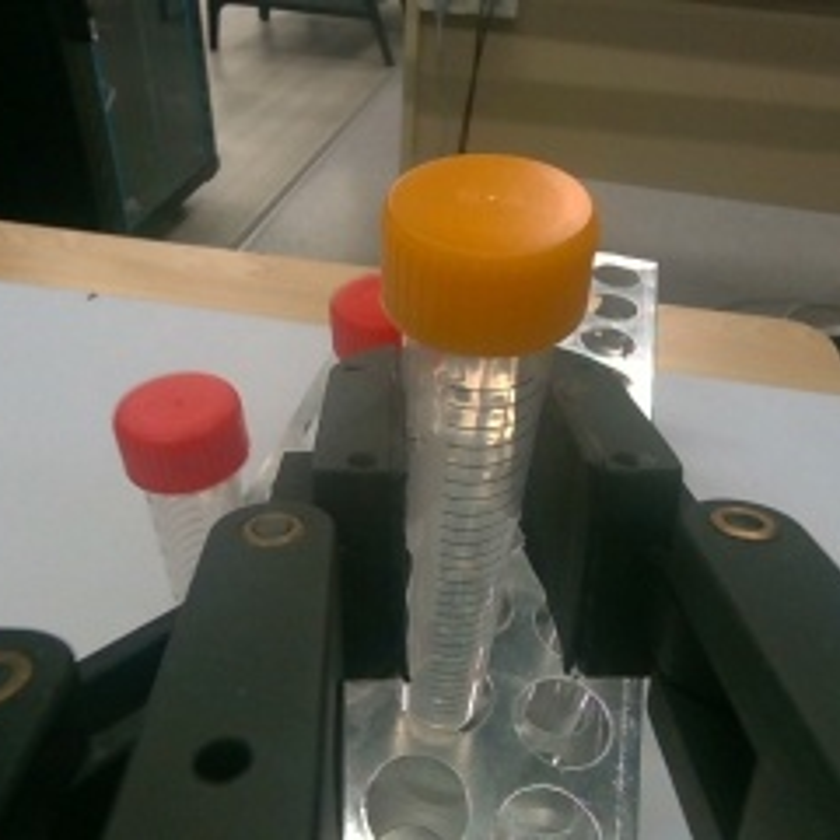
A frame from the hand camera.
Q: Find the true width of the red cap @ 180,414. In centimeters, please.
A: around 2 cm
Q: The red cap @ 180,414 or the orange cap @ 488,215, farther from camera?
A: the red cap
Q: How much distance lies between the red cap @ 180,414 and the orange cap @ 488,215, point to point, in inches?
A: around 3 in
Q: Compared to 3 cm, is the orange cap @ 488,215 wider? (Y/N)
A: N
